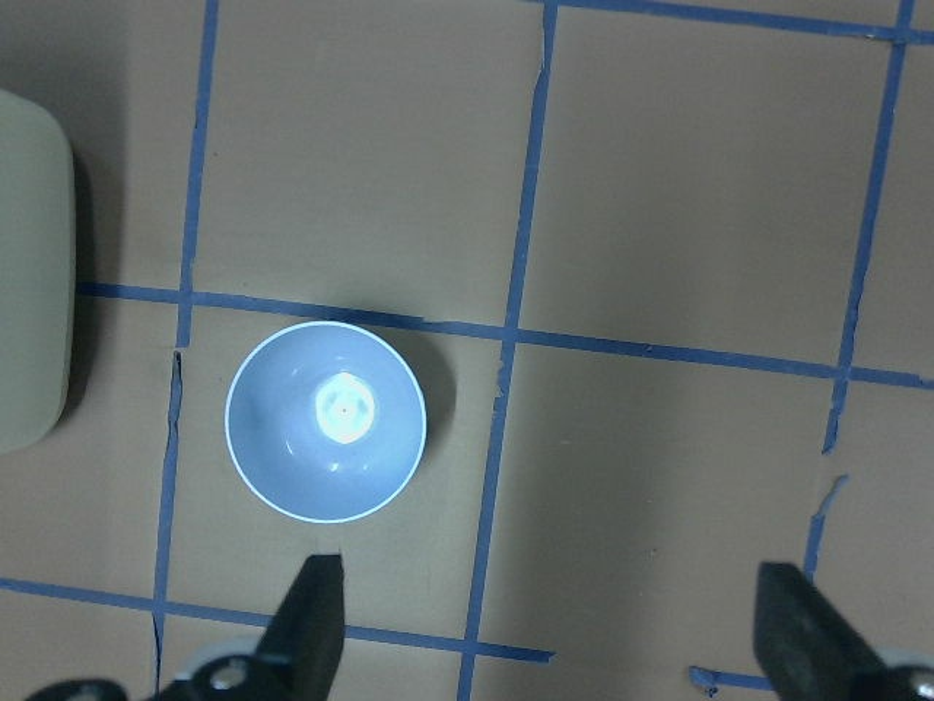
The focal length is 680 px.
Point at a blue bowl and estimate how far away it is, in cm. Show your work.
Pixel: (326, 424)
Endpoints: (225, 422), (425, 422)
Size in the image = 425 − 225 = 200 px
Physical size ≈ 13.4 cm
Depth = focal length × physical size / size in the image = 680 × 13.4 / 200 = 45.6 cm
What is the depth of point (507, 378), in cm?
50.0
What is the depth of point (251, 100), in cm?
49.0
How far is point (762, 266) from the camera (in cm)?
48.2
